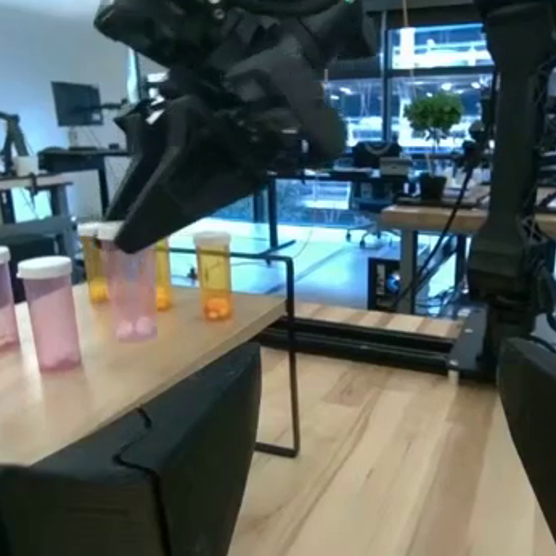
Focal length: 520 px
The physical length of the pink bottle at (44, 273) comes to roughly 64 millimeters.
